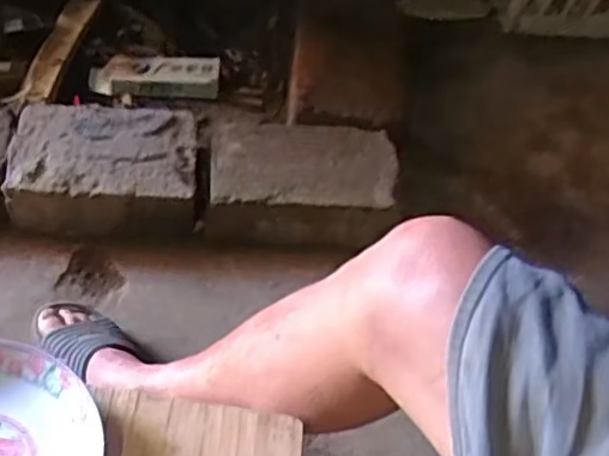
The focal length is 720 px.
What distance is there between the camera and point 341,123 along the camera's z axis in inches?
46.04

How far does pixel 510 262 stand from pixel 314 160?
2.113ft

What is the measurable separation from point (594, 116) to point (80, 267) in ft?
3.520

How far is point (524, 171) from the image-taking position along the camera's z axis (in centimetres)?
131.8

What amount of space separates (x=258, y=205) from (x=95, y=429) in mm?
581

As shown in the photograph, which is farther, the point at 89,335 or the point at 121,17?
the point at 121,17

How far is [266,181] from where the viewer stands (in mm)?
1038

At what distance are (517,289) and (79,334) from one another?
542 mm

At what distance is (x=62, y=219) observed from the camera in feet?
3.247

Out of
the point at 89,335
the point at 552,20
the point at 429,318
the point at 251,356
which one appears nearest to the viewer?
the point at 429,318

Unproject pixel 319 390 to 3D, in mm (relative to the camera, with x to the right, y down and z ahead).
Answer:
(10, 127, 557)

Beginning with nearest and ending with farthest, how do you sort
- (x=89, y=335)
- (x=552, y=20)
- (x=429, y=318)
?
1. (x=429, y=318)
2. (x=89, y=335)
3. (x=552, y=20)

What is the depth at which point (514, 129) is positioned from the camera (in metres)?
1.415

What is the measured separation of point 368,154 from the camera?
1.127 m

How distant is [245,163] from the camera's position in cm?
105.9

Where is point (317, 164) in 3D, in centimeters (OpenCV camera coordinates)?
(1.4, -9.2, 108.9)

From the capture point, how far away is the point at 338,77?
4.227 feet

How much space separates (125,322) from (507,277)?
0.582 meters

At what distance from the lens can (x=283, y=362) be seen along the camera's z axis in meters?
0.582

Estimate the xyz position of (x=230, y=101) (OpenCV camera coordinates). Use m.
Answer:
(-0.137, -0.226, 1.308)

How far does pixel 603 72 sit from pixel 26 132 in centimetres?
117.3

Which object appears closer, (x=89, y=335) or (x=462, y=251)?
(x=462, y=251)

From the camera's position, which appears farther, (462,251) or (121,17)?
(121,17)
